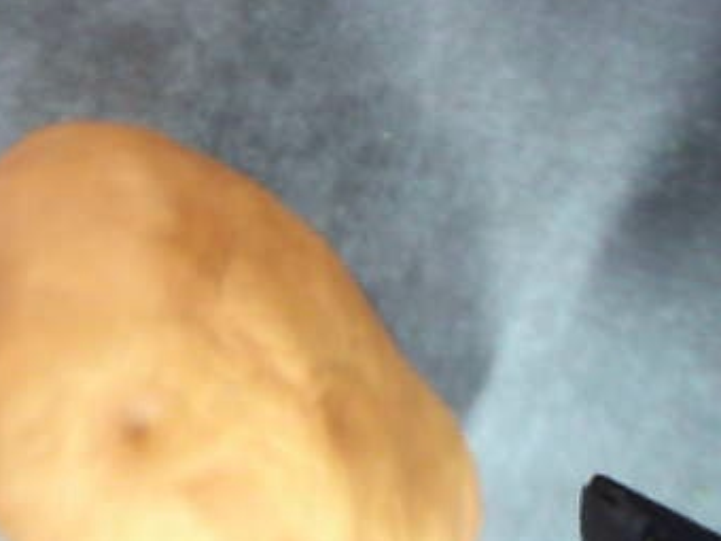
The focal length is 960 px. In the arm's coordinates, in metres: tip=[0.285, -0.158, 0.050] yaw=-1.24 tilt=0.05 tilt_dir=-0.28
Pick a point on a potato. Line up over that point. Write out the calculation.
Potato: pixel (185, 410)
Spot straight below the gripper: (263, 512)
Gap right in the image ~ -0.009 m
Gap up in the image ~ 0.021 m
Image right, in the arm's axes = (cos(yaw), sin(yaw)) = (cos(-1.24), sin(-1.24)) = (0.325, -0.946)
Image up, in the arm's axes = (-sin(yaw), cos(yaw)) = (0.946, 0.325)
Move = gap right * image right + gap up * image up = -0.009 * (0.325, -0.946) + 0.021 * (0.946, 0.325) = (0.017, 0.015) m
Goal = tip + move = (0.285, -0.158) + (0.017, 0.015) = (0.302, -0.143) m
Length of the move = sqrt(0.017**2 + 0.015**2) = 0.023 m
Lined up before moving (within 0.02 m)? 0.023 >= 0.02, so no
